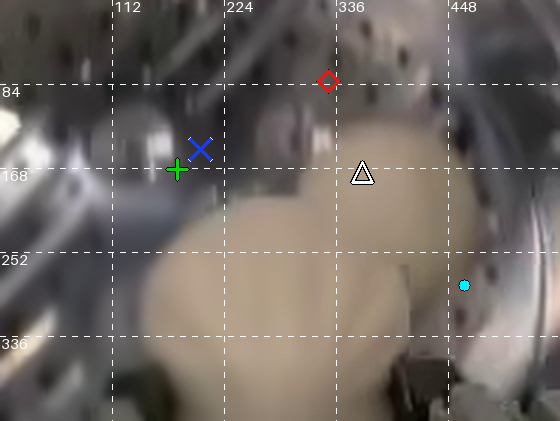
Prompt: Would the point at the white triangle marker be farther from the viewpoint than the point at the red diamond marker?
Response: No

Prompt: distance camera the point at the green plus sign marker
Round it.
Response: Approx. 41 cm

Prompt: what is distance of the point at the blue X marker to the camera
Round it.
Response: Approx. 41 cm

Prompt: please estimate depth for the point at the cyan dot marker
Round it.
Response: Approx. 40 cm

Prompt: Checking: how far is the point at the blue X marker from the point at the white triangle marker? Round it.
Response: Approx. 8 cm

